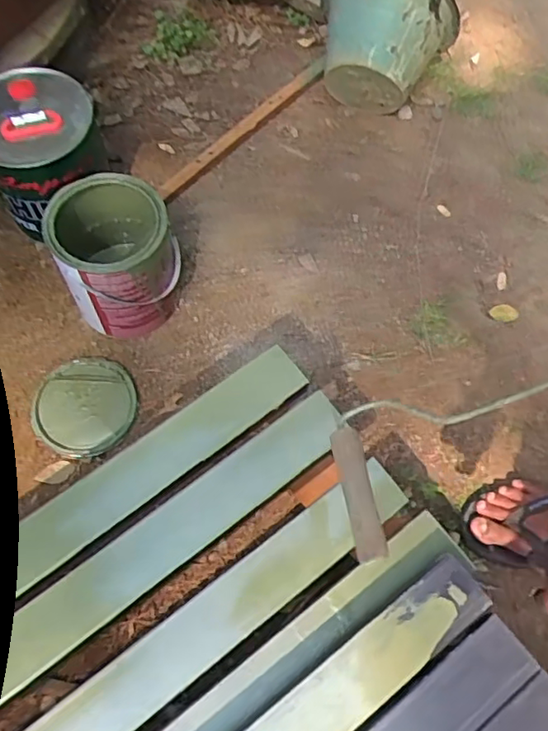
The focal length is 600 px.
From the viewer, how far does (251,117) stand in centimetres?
115.7

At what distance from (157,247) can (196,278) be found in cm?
19.6

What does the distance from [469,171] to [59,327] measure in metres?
0.79

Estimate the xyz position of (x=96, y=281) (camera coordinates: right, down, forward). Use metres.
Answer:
(-0.241, -0.113, 0.818)

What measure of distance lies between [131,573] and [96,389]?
0.42m

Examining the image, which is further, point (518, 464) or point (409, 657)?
point (518, 464)

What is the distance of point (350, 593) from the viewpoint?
606 mm

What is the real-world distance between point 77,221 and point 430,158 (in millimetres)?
653

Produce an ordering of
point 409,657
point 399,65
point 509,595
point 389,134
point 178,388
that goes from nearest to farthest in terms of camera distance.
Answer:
point 409,657
point 509,595
point 178,388
point 399,65
point 389,134

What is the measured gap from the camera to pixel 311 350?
3.184 feet

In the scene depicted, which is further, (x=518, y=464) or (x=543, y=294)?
(x=543, y=294)

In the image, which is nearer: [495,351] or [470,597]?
[470,597]

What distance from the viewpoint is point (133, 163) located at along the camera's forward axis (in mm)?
1115

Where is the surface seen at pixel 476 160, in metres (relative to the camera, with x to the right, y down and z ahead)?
(0.386, -0.391, 1.148)

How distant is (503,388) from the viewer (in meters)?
0.95

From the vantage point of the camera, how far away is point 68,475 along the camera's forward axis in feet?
2.89

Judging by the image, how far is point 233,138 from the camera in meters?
1.13

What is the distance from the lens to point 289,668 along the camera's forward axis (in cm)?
58.2

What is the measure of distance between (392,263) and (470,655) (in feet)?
2.18

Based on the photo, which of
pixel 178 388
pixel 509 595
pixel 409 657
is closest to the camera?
pixel 409 657

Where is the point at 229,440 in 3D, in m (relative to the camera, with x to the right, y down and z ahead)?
(-0.046, 0.077, 0.613)

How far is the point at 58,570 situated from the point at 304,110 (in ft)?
3.12

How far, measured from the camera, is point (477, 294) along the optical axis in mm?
1024
